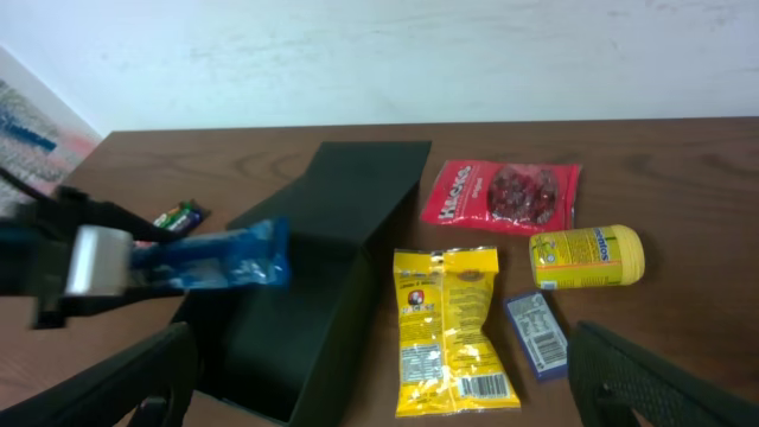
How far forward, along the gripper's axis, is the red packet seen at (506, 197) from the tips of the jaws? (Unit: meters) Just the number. 0.340
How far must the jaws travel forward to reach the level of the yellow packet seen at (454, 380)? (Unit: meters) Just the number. 0.178
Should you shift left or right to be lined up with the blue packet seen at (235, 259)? left
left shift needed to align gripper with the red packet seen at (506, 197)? no
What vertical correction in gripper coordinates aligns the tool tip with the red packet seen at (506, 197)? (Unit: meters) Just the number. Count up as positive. -0.098
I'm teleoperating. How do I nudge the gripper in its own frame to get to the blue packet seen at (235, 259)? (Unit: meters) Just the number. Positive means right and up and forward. [-0.117, -0.096, 0.199]
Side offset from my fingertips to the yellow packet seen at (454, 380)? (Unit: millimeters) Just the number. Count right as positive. 69
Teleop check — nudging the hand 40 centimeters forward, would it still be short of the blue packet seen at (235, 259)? no
